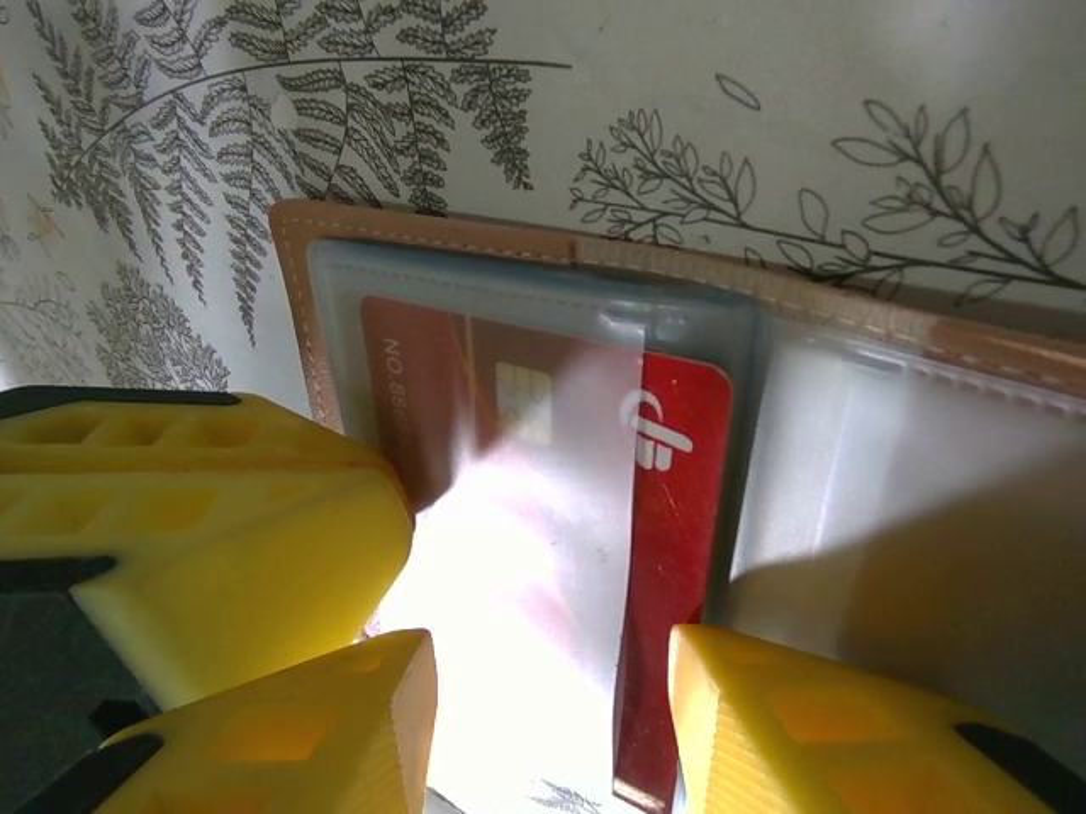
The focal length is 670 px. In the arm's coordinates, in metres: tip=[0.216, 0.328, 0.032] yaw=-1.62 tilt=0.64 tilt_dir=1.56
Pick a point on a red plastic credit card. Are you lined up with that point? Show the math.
Red plastic credit card: at (679, 492)
Spot straight below the gripper: (614, 595)
Error right in the picture: about 0.010 m
Error up in the picture: about 0.024 m
Picture right, in the arm's axes = (cos(yaw), sin(yaw)) = (cos(-1.62), sin(-1.62)) = (-0.049, -0.999)
Picture up, in the arm's axes = (-sin(yaw), cos(yaw)) = (0.999, -0.049)
Move = error right * picture right + error up * picture up = 0.010 * (-0.049, -0.999) + 0.024 * (0.999, -0.049) = (0.023, -0.011) m
Target = tip + move = (0.216, 0.328) + (0.023, -0.011) = (0.239, 0.317) m
Length of the move = sqrt(0.023^2 + (-0.011)^2) = 0.025 m
Lined up (within 0.02 m)? 0.025 >= 0.02, so no
